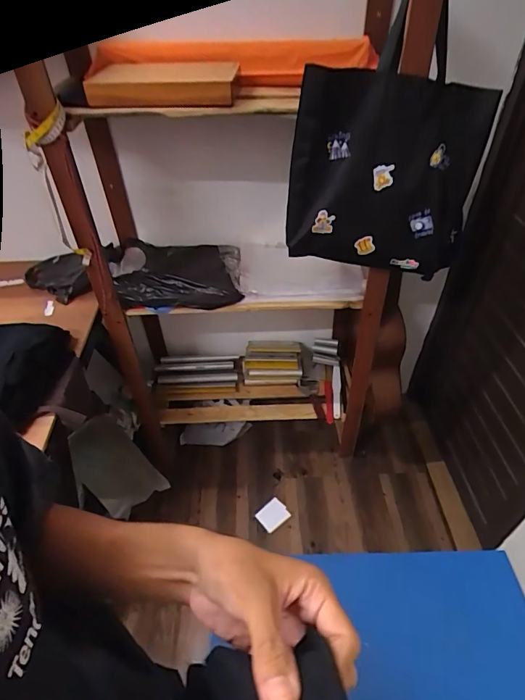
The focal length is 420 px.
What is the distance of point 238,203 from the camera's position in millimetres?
1357

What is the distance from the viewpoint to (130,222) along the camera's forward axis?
135.5cm

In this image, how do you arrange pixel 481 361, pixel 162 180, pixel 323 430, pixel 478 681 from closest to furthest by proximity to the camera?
1. pixel 478 681
2. pixel 162 180
3. pixel 481 361
4. pixel 323 430

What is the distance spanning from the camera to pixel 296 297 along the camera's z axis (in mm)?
1237

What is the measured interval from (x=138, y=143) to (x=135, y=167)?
0.086 m

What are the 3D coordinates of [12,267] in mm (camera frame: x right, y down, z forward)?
(-821, -273, 1378)

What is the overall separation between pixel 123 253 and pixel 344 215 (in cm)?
79.1

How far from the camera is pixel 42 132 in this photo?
33.88 inches

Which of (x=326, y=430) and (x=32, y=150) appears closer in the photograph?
(x=32, y=150)

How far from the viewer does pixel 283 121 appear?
1.077m

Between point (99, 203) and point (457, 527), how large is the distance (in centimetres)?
173.0

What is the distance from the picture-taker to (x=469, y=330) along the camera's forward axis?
5.330ft

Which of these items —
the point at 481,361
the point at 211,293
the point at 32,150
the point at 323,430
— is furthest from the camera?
the point at 323,430

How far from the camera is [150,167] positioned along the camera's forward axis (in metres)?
1.360

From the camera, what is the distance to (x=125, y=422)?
1.530 metres

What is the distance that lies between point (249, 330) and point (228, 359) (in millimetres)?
151

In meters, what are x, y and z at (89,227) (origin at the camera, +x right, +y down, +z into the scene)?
(-0.417, -0.296, 1.012)

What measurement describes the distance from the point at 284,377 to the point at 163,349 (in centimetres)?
50.3

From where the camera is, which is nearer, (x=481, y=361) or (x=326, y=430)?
(x=481, y=361)

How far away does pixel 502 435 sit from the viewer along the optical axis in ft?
4.874

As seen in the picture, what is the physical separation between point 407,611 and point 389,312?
2.906ft

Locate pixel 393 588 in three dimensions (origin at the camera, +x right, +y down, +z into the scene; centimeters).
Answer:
(22.3, 40.5, 71.4)

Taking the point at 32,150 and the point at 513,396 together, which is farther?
the point at 513,396
